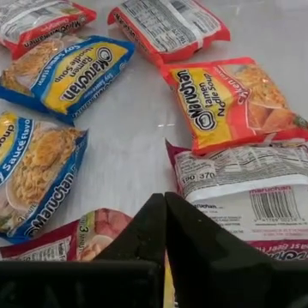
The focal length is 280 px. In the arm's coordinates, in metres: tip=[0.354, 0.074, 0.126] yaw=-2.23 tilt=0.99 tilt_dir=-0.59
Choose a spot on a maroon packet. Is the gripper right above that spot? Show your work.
Maroon packet: at (108, 227)
Where the gripper would land: (168, 278)
Error right in the picture ≈ -0.037 m
Error up in the picture ≈ 0.020 m
Picture right, in the arm's axes = (cos(yaw), sin(yaw)) = (cos(-2.23), sin(-2.23)) = (-0.612, -0.790)
Picture up, in the arm's axes = (-sin(yaw), cos(yaw)) = (0.790, -0.612)
Move = error right × picture right + error up × picture up = -0.037 × (-0.612, -0.790) + 0.020 × (0.790, -0.612) = (0.038, 0.017) m
Target = tip + move = (0.354, 0.074) + (0.038, 0.017) = (0.392, 0.091) m
Length of the move = √(0.038² + 0.017²) = 0.042 m
Lined up (within 0.02 m)? 0.042 ≥ 0.02, so no
